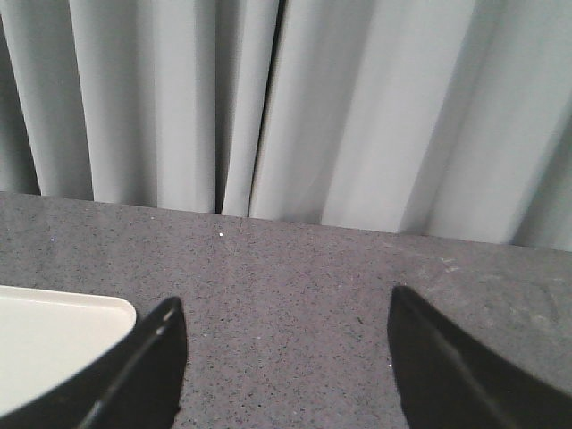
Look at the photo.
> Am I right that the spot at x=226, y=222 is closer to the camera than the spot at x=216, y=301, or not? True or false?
false
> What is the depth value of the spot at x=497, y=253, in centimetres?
The spot at x=497, y=253 sits about 67.4 cm away.
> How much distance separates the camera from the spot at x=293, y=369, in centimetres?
Maybe 46.3 cm.
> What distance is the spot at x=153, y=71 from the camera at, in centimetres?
It's roughly 59.4 cm from the lens.
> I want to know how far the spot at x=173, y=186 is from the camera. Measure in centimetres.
The spot at x=173, y=186 sits about 67.5 cm away.
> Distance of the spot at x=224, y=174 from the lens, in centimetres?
The depth is 66.9 cm.
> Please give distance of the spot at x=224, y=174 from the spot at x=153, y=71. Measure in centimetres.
About 17.5 cm apart.
